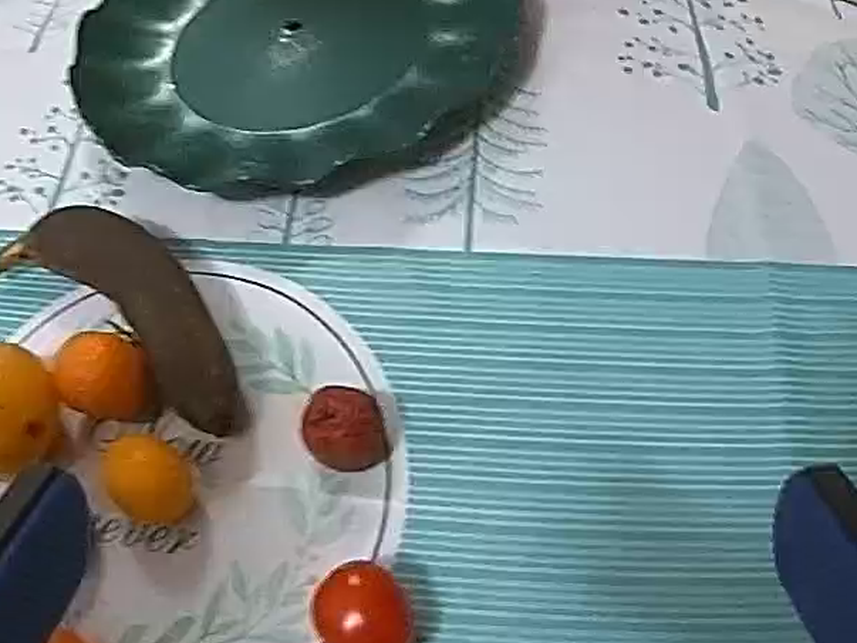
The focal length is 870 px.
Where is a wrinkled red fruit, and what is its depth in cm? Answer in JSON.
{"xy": [344, 436], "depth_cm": 30.0}
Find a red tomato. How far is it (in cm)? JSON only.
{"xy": [360, 609], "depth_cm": 25.7}
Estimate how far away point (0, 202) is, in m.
0.414
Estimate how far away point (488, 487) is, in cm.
30.6
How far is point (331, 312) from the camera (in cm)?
35.7
